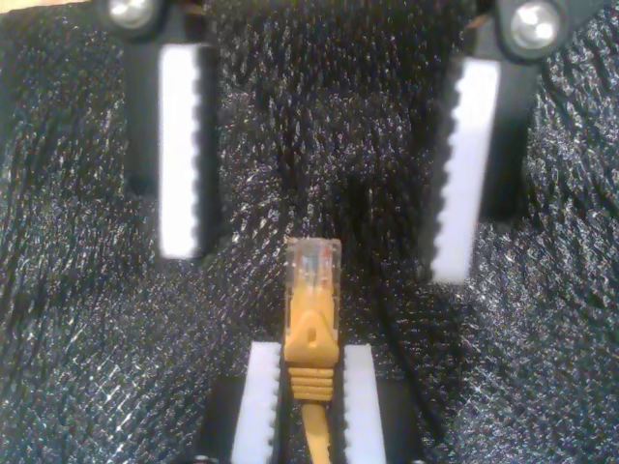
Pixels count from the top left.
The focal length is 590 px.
How far off is the point at [324, 104] from whoever took this picture?
Options: 38 cm | 83 cm | 8 cm | 17 cm
Answer:
38 cm
Quick one: depth of the point at [554, 87]?
Options: 36 cm | 11 cm | 16 cm | 24 cm
Answer:
36 cm
Based on this photo, what's the distance between the point at [554, 87] and the point at [543, 256]?
Options: 10 cm | 20 cm | 5 cm | 38 cm
Answer:
10 cm
From the camera, how far is the point at [18, 50]?
Options: 42 cm | 343 cm | 170 cm | 85 cm
Answer:
42 cm
